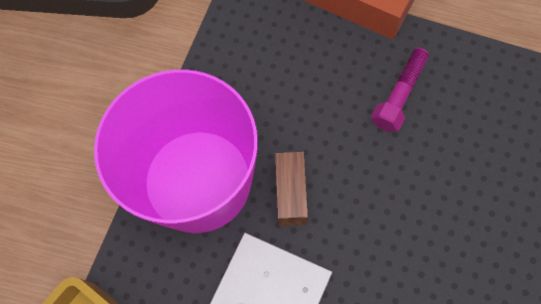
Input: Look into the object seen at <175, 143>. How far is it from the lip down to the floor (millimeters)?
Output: 92
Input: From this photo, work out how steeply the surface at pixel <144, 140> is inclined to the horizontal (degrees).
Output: 82
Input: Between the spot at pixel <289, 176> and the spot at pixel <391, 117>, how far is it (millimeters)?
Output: 107
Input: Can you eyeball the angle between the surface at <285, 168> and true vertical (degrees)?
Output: 90
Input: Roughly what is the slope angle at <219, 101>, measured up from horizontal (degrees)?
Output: 83
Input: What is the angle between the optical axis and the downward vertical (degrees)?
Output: 21
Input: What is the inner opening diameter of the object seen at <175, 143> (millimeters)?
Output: 118
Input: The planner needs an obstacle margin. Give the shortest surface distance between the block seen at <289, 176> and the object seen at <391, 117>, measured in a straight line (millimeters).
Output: 74
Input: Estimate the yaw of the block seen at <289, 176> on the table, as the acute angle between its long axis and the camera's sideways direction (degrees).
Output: 88
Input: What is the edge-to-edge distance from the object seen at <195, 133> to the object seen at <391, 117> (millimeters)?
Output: 117
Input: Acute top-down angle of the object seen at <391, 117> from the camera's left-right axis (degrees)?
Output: 62
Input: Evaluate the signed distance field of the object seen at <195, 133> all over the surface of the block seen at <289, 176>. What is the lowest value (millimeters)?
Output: 19
